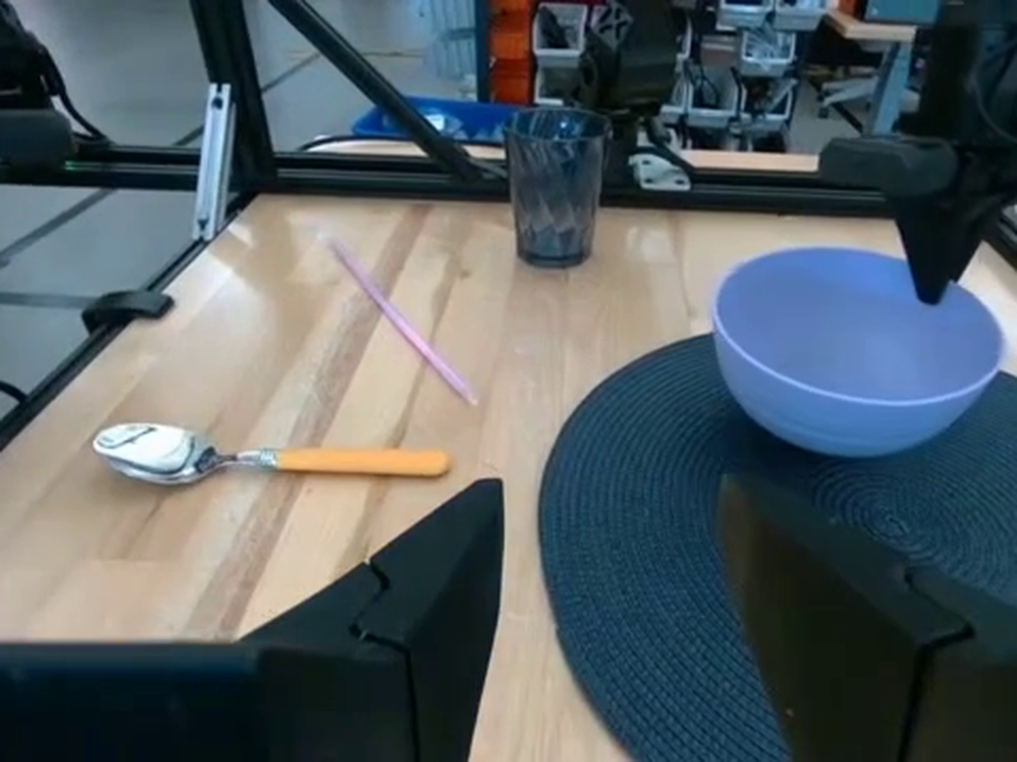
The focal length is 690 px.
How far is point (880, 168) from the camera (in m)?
0.327
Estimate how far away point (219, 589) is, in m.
0.326
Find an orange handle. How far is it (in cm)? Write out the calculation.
Pixel: (320, 462)
Endpoints: (276, 462), (450, 462)
Size in pixels = 450 − 276 = 174 px
Real size ≈ 9.8 cm
Distance from the camera = focal length × real size / size in pixels = 690 × 9.8 / 174 = 38.9 cm
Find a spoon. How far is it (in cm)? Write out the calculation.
Pixel: (162, 454)
Endpoints: (93, 447), (386, 476)
Size in pixels = √((386 − 93)² + (476 − 447)²) = 294 px
Real size ≈ 15.7 cm
Distance from the camera = focal length × real size / size in pixels = 690 × 15.7 / 294 = 36.8 cm
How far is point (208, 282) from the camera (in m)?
0.560
